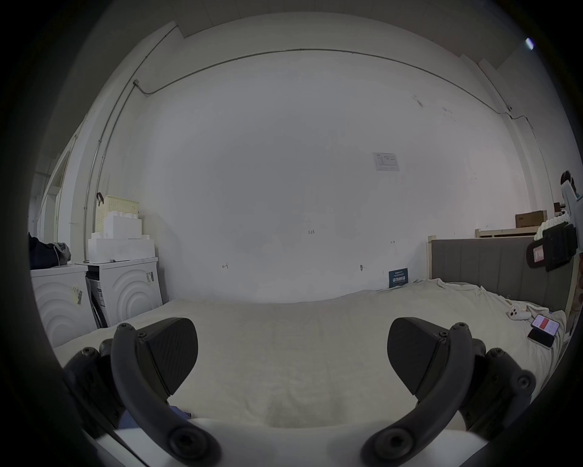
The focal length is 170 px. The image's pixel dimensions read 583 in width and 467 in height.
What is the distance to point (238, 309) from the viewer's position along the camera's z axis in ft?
3.20

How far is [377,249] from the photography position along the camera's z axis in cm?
115.3

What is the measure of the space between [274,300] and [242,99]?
1766 millimetres

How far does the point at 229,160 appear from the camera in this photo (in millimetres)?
1225

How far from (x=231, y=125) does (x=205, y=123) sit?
283mm

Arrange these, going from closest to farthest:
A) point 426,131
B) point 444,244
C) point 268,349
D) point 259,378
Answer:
point 259,378 < point 268,349 < point 444,244 < point 426,131

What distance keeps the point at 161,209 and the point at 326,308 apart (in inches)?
60.54

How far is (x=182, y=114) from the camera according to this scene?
127.2 cm

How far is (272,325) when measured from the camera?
74.5cm

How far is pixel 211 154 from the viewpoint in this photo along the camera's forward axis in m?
1.23

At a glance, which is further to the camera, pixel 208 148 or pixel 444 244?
pixel 208 148

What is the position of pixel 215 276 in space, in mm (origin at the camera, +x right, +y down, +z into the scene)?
(-578, 321, 1194)

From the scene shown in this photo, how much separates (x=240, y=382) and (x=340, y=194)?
1192mm

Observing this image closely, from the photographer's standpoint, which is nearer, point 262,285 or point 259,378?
point 259,378

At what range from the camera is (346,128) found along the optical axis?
47.23 inches

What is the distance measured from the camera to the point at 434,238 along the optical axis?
3.385 feet

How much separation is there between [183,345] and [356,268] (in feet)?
4.00

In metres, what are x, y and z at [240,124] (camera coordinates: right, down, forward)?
(-0.437, -0.933, 1.233)

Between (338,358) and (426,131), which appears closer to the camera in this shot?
(338,358)

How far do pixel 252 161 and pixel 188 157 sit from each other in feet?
2.04

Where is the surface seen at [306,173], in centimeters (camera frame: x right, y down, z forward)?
(10.5, -44.0, 119.6)

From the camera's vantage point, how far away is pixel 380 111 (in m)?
1.20

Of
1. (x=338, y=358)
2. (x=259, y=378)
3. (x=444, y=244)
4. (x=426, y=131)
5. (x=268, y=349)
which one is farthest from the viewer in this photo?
(x=426, y=131)
